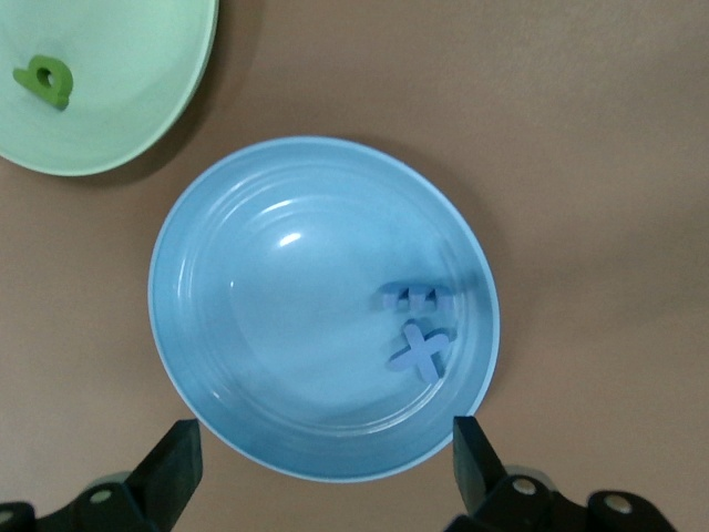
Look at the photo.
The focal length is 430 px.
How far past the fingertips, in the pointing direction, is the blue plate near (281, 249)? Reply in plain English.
Looking down the gripper's axis, the fingertips are behind the blue plate near (281, 249) by 0.096 m.
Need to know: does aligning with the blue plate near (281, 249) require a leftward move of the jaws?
yep
